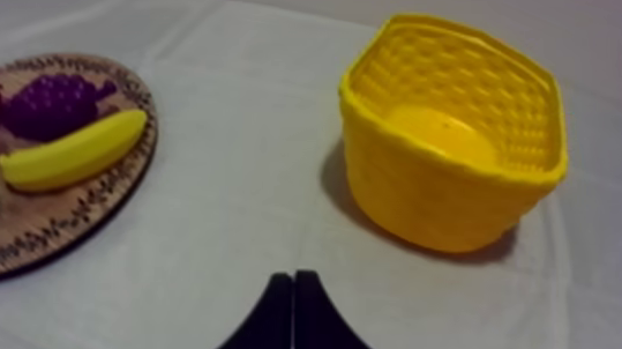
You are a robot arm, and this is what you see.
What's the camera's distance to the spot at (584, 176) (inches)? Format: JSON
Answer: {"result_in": 17.8}
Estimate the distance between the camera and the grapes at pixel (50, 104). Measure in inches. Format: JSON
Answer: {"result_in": 13.5}
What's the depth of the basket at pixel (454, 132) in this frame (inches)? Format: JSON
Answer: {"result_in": 18.1}
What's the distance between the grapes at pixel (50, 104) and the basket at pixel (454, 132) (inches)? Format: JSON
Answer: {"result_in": 15.6}
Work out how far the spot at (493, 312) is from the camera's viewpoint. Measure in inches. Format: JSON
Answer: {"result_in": 12.3}
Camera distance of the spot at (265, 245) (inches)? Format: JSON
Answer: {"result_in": 13.0}
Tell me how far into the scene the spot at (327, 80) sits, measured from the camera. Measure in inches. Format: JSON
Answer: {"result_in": 19.6}
